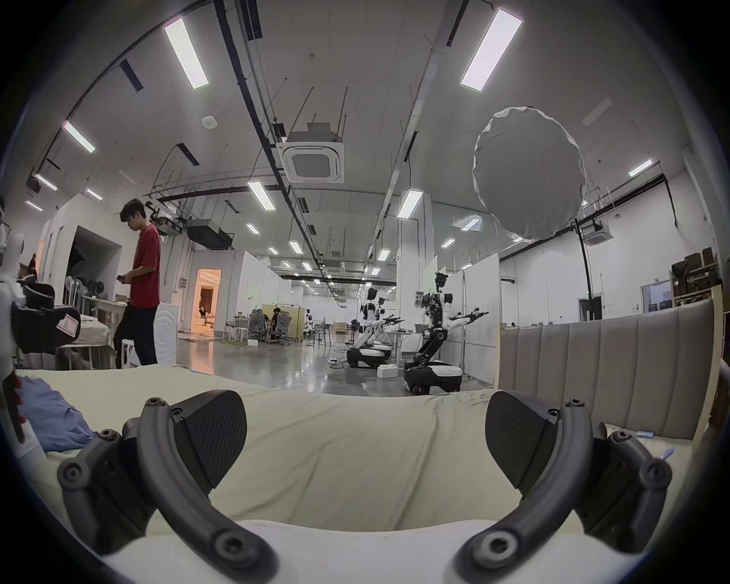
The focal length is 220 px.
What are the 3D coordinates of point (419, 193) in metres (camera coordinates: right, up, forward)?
(1.120, 2.038, 4.076)

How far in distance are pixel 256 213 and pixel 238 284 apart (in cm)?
267.7

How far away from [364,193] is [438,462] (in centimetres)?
762.2

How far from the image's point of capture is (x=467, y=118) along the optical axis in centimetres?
343.2

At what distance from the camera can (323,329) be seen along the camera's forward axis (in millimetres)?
7247

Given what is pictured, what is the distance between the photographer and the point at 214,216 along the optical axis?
20.184ft

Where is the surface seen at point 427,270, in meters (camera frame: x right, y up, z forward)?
(1.337, 0.471, 4.474)

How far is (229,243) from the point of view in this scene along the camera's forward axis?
6.571 meters

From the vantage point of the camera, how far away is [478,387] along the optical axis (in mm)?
2489

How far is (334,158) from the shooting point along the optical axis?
117.81 inches

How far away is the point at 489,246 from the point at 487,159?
26.285ft

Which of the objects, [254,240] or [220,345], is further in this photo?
[254,240]

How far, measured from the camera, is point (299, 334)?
7.158m

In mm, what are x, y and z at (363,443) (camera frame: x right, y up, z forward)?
(-4, -431, 521)

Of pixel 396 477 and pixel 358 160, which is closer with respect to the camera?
pixel 396 477

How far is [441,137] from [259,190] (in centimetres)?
445.8

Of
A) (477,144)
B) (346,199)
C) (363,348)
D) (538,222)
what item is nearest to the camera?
(538,222)

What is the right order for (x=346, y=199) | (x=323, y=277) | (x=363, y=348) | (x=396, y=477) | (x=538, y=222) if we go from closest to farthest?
(x=396, y=477) → (x=538, y=222) → (x=363, y=348) → (x=346, y=199) → (x=323, y=277)

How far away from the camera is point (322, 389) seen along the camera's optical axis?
2541 millimetres

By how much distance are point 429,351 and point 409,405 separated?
181.4 cm

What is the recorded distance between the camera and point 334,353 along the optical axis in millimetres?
5743

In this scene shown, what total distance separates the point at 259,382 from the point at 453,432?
2.618 m

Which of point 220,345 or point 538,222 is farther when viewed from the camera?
point 220,345
